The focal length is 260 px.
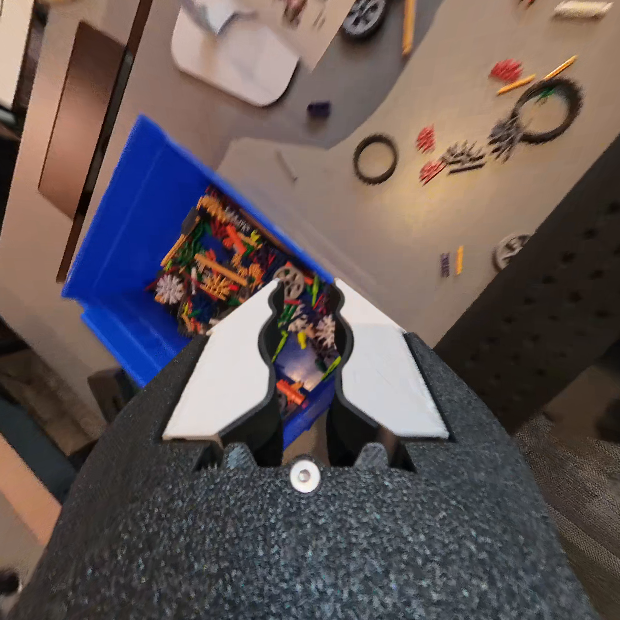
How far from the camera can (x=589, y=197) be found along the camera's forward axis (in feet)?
0.656

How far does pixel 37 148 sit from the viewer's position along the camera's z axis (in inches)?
16.24

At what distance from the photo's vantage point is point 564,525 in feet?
2.963

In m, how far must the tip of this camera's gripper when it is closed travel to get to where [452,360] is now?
0.170

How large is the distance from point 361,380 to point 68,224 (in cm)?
54.5

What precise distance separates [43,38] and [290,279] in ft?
1.706

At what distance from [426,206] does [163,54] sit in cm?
36.9

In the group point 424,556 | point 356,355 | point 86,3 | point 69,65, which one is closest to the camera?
point 424,556

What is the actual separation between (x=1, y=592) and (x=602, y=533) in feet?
5.014

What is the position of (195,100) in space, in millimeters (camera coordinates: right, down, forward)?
(-139, -254, 316)

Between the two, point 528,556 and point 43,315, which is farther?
point 43,315

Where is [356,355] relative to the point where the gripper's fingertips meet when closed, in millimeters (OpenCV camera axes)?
(15, 30, -67)

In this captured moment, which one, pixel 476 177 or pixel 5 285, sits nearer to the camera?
pixel 476 177

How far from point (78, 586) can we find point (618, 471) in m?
1.372

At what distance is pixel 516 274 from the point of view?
220 millimetres

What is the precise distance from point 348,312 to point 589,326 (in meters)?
0.232

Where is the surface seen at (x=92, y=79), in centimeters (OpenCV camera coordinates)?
(-30.2, -31.9, 36.0)

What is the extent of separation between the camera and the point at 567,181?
218 millimetres

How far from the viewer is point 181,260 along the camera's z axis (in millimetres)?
332

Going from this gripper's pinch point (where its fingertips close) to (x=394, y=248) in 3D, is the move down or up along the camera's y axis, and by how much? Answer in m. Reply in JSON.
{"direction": "up", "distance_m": 0.048}

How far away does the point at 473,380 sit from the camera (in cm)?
23.7

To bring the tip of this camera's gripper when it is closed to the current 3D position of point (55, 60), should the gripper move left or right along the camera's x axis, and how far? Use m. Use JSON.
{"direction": "left", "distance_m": 0.368}

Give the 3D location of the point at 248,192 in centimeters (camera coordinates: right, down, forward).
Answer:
(-7.3, -14.0, 31.1)

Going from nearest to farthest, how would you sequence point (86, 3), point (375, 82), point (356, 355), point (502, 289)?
point (356, 355) → point (502, 289) → point (375, 82) → point (86, 3)

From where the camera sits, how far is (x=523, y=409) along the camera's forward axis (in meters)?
0.229

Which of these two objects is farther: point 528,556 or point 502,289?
point 502,289

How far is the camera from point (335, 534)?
4.4cm
